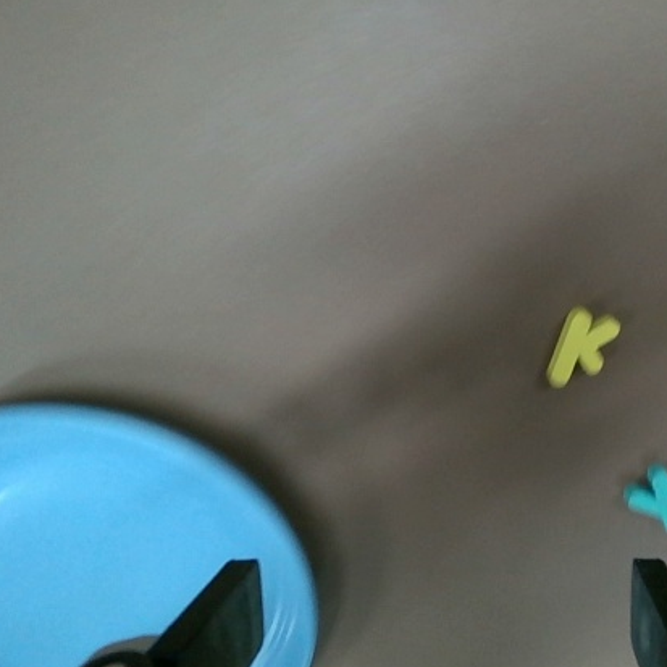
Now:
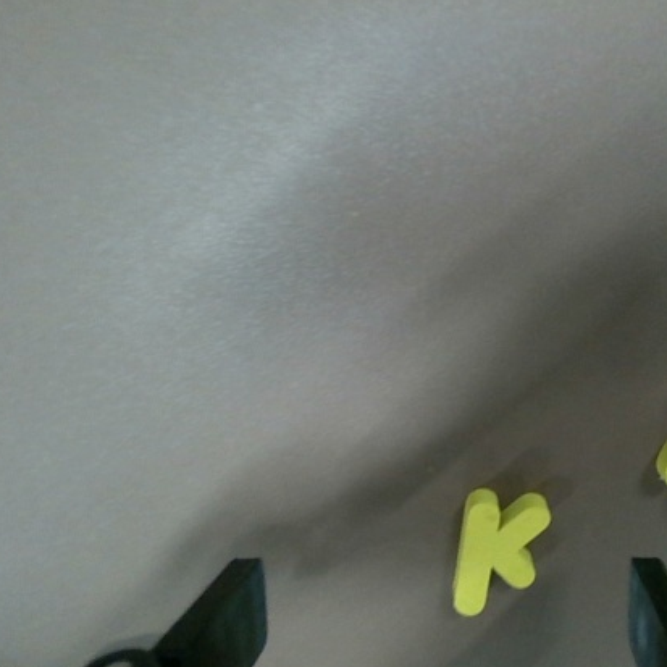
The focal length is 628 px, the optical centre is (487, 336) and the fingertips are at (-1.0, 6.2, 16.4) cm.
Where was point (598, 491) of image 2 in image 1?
[648, 322]
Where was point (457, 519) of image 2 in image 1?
[561, 322]
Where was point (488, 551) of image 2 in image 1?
[578, 345]
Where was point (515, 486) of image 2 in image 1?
[601, 309]
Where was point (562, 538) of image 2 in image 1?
[621, 349]
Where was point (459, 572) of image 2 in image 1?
[556, 357]
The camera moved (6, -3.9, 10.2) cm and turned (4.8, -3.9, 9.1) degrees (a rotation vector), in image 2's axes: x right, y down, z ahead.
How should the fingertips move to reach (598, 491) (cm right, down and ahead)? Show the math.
Same point in image 1: (648, 322)
Lens distortion: small
Without the rotation = (648, 322) rotated by (-4.8, 3.9, -9.1) degrees = (694, 345)
Parallax in y = 345 - 491 = -146 px
Pixels from centre = 345 - 336 = 9 px
Depth = (focal length · move down - pixels from centre · move ahead) / parallax = (628 · (-3.9) - 9 · 10.2) / (-146) = (-2449.2 - 91.8) / (-146) = -2541 / (-146) = 17.4 cm
Right of the camera = (x - centre x) · depth / focal length = (598 - 487) · 17.4 / 628 = 3.1 cm
Down from the camera = (y - centre y) · depth / focal length = (491 - 336) · 17.4 / 628 = 4.3 cm
Offset = (right, down, depth) - fingertips = (3.1, 4.3, 17.4) - (-1.0, 6.2, 16.4) = (4.1, -1.9, 1.0) cm
Would the fingertips close on that exact spot? maybe
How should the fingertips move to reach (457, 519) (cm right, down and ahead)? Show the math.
Same point in image 1: (561, 322)
Lens distortion: small
Without the rotation = (561, 322) rotated by (-4.8, 3.9, -9.1) degrees = (606, 359)
Parallax in y = 359 - 519 = -160 px
Pixels from centre = 359 - 336 = 23 px
Depth = (focal length · move down - pixels from centre · move ahead) / parallax = (628 · (-3.9) - 23 · 10.2) / (-160) = (-2449.2 - 234.6) / (-160) = -2683.8 / (-160) = 16.8 cm
Right of the camera = (x - centre x) · depth / focal length = (457 - 487) · 16.8 / 628 = -0.8 cm
Down from the camera = (y - centre y) · depth / focal length = (519 - 336) · 16.8 / 628 = 4.9 cm
Offset = (right, down, depth) - fingertips = (-0.8, 4.9, 16.8) - (-1.0, 6.2, 16.4) = (0.2, -1.3, 0.4) cm
Would the fingertips close on that exact spot? maybe
